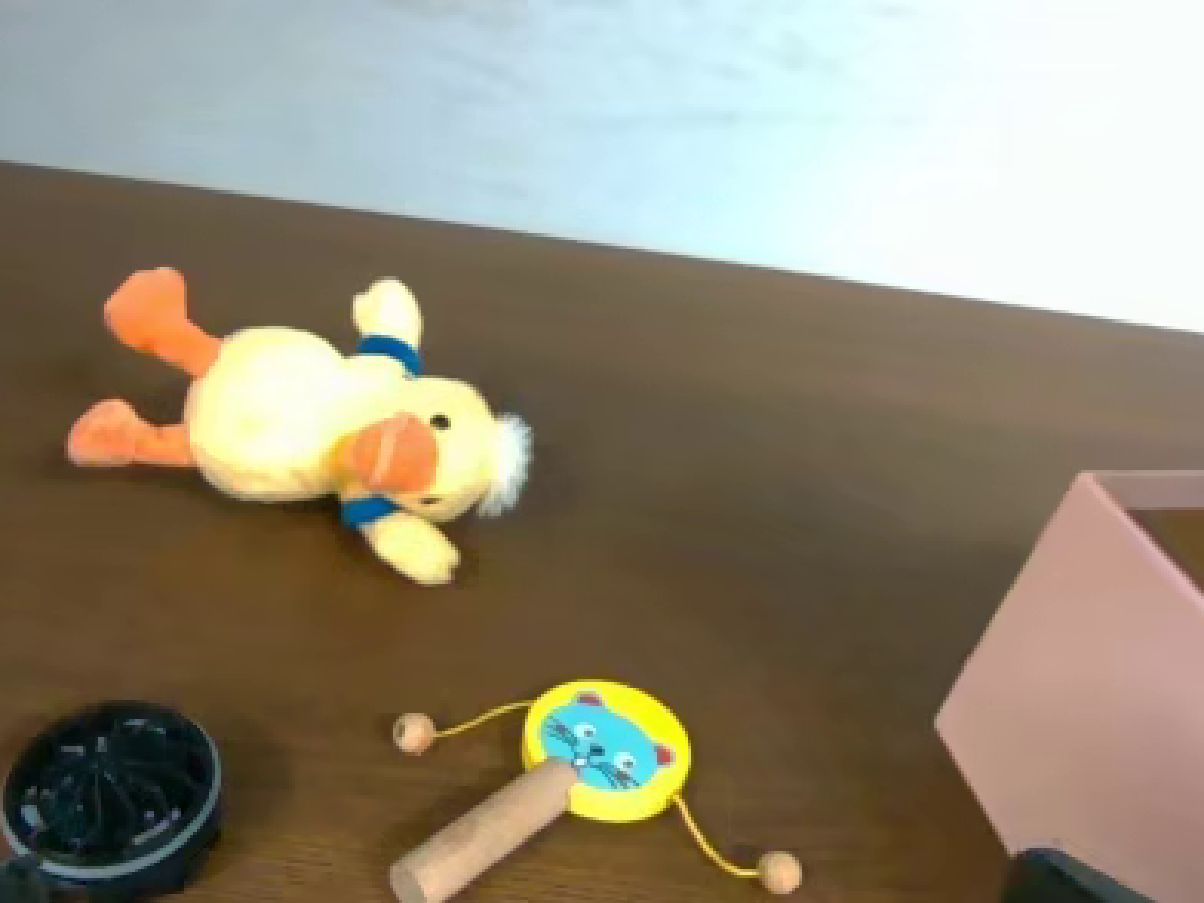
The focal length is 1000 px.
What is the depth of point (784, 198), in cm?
57.6
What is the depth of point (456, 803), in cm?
28.0
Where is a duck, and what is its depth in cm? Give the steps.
Position in the image: (299, 416)
Edges: (108, 326), (525, 473)
Span in the image = sqrt((525 - 108)**2 + (473 - 326)**2) = 442 px
True span ~ 15.3 cm
Distance = focal length * true span / span in the image = 1000 * 15.3 / 442 = 34.6 cm
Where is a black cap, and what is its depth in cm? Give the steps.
Position in the image: (115, 797)
Edges: (19, 756), (213, 841)
Span in the image = sqrt((213 - 19)**2 + (841 - 756)**2) = 212 px
True span ~ 5.3 cm
Distance = focal length * true span / span in the image = 1000 * 5.3 / 212 = 25.0 cm
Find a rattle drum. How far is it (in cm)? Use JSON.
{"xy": [575, 778], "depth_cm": 27.8}
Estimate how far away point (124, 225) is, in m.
0.538
